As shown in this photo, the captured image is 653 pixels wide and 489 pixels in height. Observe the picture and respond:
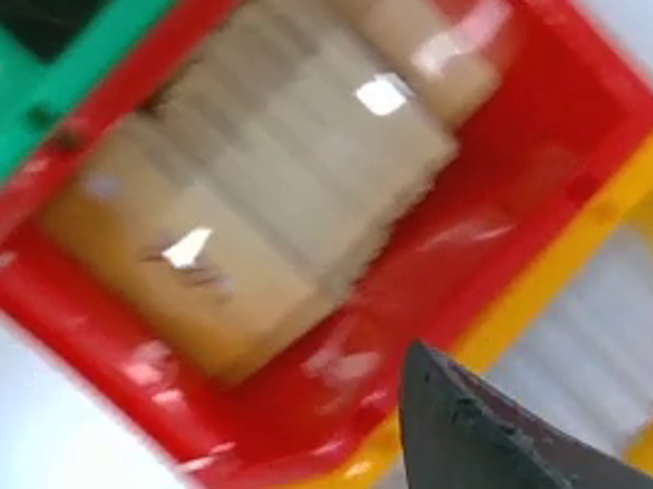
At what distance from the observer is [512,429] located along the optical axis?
112 mm

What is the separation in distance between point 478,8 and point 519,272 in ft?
0.27

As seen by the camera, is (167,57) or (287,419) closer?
(167,57)

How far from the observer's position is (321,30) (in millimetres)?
311

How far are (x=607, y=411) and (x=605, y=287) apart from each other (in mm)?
46

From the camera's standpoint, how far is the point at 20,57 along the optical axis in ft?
1.00

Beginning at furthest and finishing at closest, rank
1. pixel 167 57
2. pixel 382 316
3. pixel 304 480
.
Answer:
1. pixel 382 316
2. pixel 304 480
3. pixel 167 57

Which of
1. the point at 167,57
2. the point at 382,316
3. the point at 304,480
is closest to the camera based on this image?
the point at 167,57

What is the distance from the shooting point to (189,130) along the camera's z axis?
30.2 cm

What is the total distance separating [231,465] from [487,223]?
0.11 metres

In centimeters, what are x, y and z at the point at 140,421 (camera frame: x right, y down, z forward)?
(-5.9, 5.6, 29.8)

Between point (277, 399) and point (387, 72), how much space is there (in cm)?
11.4

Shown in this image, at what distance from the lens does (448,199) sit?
0.33m

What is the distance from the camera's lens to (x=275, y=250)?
1.040ft

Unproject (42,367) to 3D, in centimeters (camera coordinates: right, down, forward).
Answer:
(-9.8, 4.3, 32.2)

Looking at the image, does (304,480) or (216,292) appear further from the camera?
(216,292)

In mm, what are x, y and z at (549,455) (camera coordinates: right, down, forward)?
(23, 22, 103)

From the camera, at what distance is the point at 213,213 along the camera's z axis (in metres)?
0.31

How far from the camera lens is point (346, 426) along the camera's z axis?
0.909 ft

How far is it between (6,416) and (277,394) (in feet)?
0.31

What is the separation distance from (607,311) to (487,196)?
76 millimetres

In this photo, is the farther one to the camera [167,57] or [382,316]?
[382,316]

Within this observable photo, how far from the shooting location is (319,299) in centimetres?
32.5
